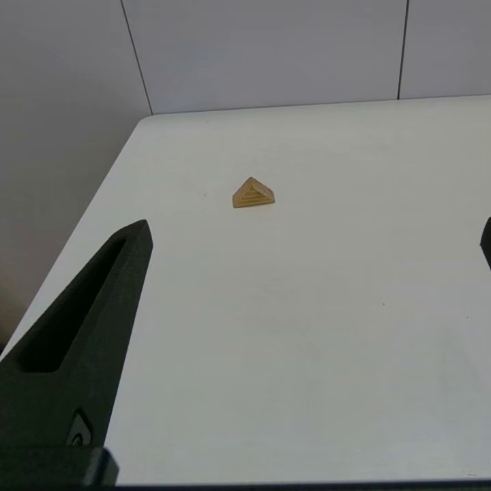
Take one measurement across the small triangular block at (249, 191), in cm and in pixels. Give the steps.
True size ≈ 4.2 cm
Endpoints: (234, 194), (269, 189)
Size in the image = √((269 − 234)² + (194 − 189)²) = 35 px
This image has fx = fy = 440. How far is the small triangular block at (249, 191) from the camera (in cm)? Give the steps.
Depth = focal length × true size / size in the image = 440 × 4.2 / 35 = 52.8 cm
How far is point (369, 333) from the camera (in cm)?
35.8
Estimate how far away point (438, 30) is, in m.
0.635
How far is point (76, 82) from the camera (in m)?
0.682
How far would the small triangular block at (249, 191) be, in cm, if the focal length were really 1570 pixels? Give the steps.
Depth = focal length × true size / size in the image = 1570 × 4.2 / 35 = 188.4 cm
